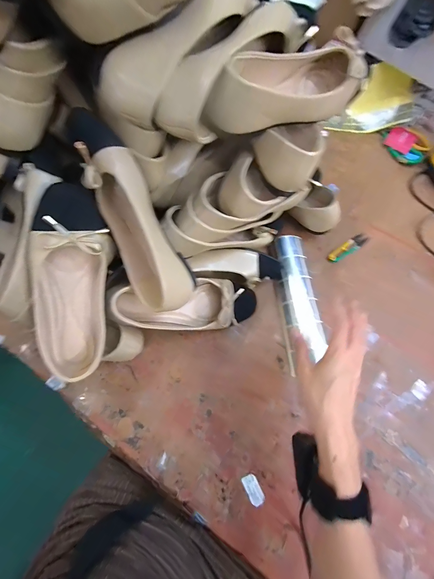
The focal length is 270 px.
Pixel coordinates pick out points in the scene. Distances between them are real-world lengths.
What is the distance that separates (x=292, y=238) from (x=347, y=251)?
4.73 inches

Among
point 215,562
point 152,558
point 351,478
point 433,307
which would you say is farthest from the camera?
point 433,307

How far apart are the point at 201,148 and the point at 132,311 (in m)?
0.265

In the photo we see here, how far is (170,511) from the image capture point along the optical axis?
41.7 cm

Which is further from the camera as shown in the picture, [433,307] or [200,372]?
[433,307]

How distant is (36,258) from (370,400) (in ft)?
1.743

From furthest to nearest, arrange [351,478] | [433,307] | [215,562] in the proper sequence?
[433,307] → [215,562] → [351,478]

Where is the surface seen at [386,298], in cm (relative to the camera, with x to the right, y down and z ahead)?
(31.7, 1.6, 49.6)

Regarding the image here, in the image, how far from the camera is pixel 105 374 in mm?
434

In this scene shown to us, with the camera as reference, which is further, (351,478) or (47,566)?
(47,566)

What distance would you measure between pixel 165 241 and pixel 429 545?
54.9 cm

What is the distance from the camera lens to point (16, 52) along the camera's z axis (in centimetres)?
23.2

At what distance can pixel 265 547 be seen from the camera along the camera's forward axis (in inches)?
14.40

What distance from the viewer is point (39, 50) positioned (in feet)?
0.809

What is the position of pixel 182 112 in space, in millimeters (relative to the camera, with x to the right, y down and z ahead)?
(-34, -174, 261)

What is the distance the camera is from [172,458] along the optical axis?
15.74 inches

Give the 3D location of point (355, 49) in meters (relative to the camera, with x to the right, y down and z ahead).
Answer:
(0.168, -0.292, 0.323)

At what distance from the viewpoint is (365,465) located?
15.90 inches

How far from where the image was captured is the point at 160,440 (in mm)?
409

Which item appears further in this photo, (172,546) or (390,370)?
(390,370)

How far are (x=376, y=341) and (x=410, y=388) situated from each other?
0.289 ft

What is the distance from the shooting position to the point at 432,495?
1.282 ft

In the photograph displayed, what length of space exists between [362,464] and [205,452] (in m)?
0.241
